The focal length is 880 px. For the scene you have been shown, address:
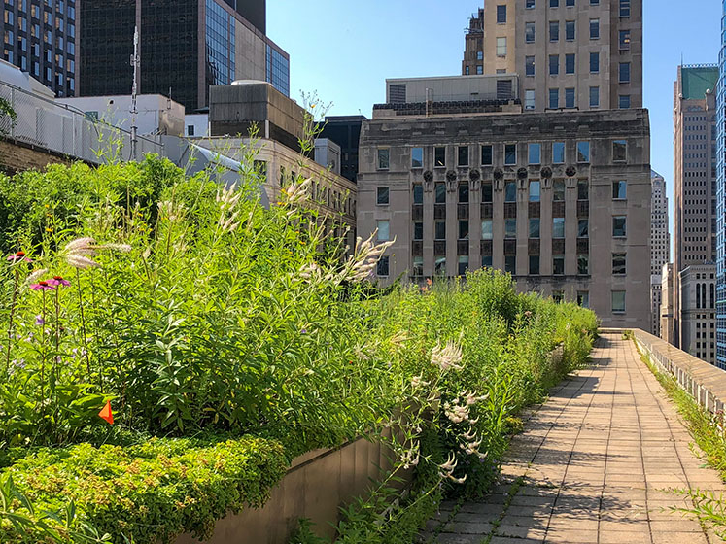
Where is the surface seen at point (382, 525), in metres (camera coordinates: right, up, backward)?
(0.11, -1.39, -4.86)

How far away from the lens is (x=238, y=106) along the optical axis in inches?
2505

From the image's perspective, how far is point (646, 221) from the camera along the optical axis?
2362 inches

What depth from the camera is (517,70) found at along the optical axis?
73997mm

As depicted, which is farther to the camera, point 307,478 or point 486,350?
point 486,350

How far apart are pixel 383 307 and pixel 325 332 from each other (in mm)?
2992

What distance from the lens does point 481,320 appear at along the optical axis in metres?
12.7

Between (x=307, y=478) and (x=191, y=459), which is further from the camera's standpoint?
(x=307, y=478)

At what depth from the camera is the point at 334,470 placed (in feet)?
16.6

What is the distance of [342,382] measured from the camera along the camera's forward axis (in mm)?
4778

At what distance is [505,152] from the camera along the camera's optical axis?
64.4 meters

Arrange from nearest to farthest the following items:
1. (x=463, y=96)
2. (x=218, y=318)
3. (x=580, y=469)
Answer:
(x=218, y=318)
(x=580, y=469)
(x=463, y=96)

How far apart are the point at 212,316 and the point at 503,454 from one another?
14.8 feet

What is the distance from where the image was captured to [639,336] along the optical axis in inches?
1351

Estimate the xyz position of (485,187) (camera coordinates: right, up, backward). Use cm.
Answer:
(913, 627, -6510)

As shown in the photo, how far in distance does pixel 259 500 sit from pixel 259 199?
83.2 inches

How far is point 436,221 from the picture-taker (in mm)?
66265

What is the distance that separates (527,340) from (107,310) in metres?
11.1

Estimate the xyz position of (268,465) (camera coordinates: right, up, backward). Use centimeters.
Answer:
(-41, -85, -390)

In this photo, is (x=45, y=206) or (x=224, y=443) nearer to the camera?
(x=224, y=443)

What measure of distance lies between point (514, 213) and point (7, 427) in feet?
204

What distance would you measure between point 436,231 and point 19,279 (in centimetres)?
6240

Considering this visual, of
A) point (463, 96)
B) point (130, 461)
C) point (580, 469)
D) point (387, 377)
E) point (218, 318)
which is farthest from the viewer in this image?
point (463, 96)
